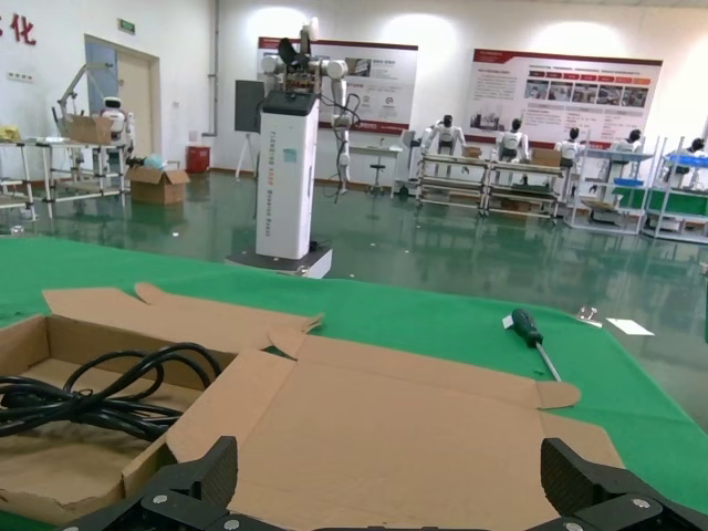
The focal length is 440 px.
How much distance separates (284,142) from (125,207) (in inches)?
122.66

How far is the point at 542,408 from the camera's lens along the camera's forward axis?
44.5cm

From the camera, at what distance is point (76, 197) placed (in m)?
4.683

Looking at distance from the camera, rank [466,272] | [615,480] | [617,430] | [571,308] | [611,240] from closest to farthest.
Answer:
[615,480] < [617,430] < [571,308] < [466,272] < [611,240]

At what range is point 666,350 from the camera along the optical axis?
2.606 meters

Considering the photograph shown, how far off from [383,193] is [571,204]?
2.617 metres

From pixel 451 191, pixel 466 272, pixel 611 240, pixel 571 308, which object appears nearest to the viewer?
pixel 571 308

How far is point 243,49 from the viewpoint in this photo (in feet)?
21.178

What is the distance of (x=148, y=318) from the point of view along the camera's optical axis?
1.782 feet

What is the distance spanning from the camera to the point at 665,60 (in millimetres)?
5653

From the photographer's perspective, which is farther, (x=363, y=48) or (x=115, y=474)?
(x=363, y=48)

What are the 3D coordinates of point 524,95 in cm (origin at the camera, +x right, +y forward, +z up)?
(236.7, 604.7, 242.3)

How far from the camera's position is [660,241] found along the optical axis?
5374 millimetres

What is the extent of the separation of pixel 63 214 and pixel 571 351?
4.861m

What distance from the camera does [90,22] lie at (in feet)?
16.524

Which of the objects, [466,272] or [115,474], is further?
[466,272]

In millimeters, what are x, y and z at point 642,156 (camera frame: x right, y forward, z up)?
(3680, 5521, 1438)

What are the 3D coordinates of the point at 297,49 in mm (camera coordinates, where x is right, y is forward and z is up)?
(-350, 2541, 1291)

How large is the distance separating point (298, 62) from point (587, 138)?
16.753 feet

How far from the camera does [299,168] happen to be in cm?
248.2

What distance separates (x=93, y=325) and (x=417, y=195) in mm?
5944

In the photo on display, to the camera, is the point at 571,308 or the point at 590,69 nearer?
the point at 571,308

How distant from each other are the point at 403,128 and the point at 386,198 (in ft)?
3.518
